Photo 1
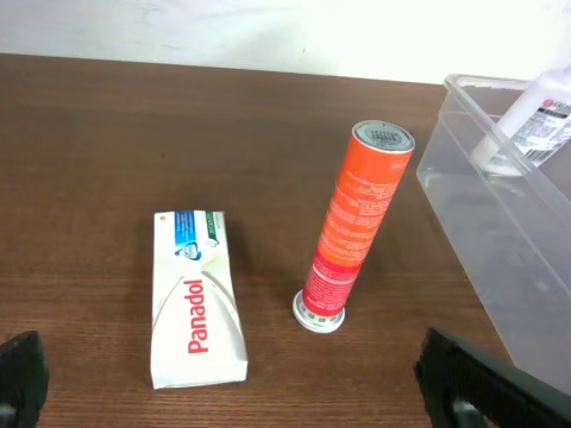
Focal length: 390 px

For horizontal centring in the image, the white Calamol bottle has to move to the left.
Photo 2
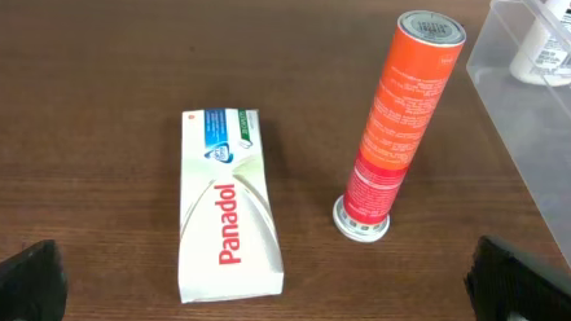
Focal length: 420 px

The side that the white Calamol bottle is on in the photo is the right.
